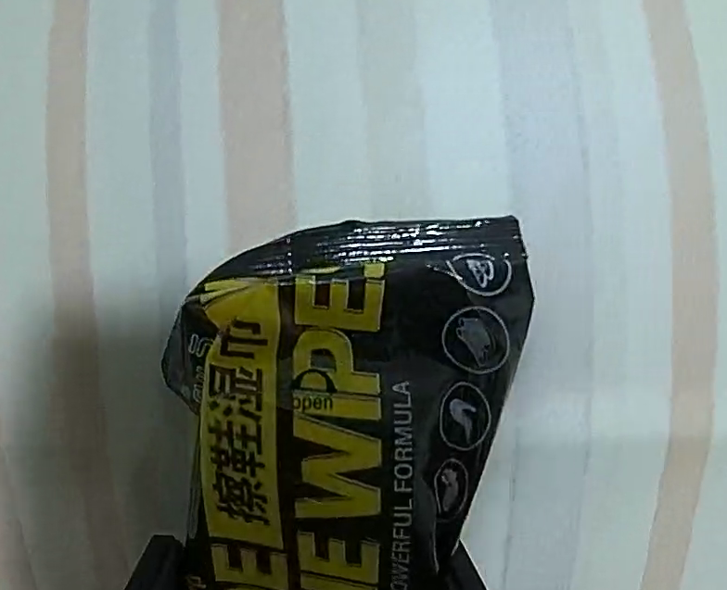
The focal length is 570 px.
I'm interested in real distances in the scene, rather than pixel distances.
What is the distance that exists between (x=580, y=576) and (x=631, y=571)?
1.4cm

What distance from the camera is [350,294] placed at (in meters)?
0.09

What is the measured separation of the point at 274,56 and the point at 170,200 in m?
0.04

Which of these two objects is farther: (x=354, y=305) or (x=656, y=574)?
(x=656, y=574)

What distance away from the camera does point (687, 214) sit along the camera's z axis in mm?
107

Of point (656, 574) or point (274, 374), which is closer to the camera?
point (274, 374)

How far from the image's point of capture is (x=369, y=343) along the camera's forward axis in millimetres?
89

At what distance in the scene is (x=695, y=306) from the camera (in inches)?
4.30

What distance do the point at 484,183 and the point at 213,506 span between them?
7.7 centimetres

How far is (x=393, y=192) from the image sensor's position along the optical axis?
10.8cm

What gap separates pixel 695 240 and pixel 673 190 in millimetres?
11

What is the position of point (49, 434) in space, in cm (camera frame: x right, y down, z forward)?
(-7.0, 3.0, 11.3)

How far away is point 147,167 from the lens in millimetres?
108

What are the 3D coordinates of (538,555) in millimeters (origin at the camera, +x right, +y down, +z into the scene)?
(40, 56, 114)

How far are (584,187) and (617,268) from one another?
1.7cm

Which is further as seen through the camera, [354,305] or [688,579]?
[688,579]

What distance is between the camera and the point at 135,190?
108 millimetres

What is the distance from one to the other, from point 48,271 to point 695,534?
0.16 metres

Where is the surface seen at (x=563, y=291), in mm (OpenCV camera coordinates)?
(39, -2, 110)

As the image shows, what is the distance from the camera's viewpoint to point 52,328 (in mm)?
111

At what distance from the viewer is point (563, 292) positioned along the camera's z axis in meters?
0.11
